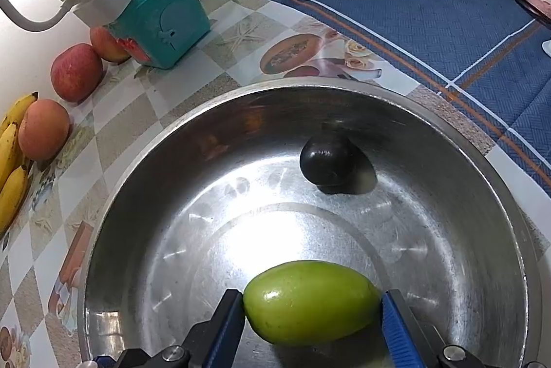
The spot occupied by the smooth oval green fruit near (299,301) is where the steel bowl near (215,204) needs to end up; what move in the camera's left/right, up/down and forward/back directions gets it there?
53 millimetres right, then 39 millimetres down, then 66 millimetres back
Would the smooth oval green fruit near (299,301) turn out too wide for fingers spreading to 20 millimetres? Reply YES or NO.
YES
